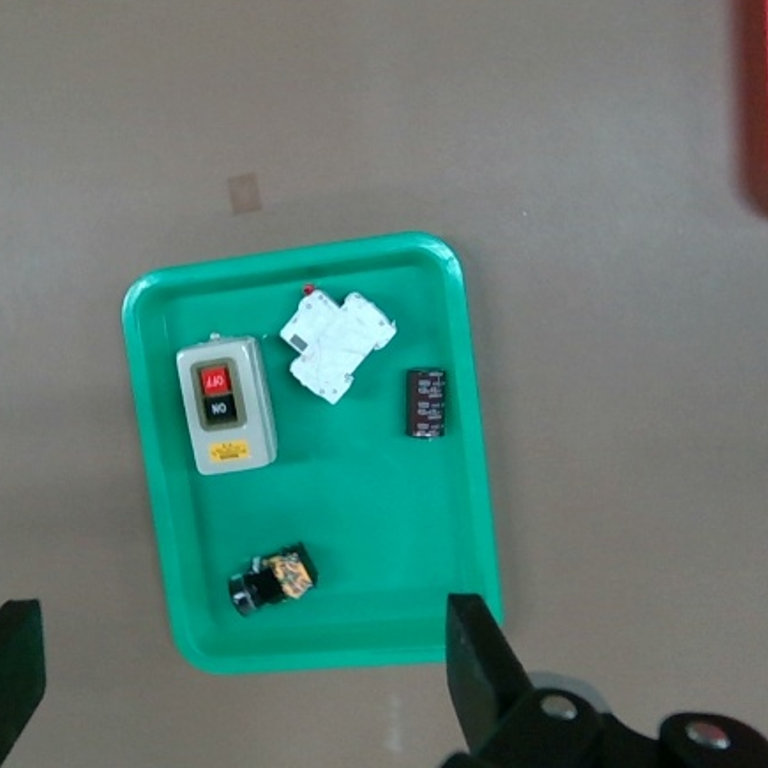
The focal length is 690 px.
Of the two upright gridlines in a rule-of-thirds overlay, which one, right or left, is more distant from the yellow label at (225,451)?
right

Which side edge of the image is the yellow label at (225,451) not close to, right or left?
right

